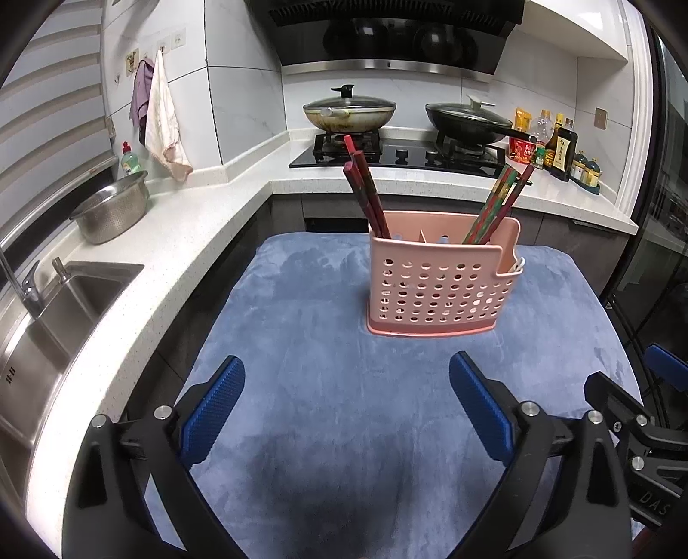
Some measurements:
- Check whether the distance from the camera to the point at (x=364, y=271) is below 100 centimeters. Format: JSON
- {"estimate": true}
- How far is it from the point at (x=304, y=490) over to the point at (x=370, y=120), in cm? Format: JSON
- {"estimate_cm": 88.4}
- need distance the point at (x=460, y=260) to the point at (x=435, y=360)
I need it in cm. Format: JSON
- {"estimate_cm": 13.3}
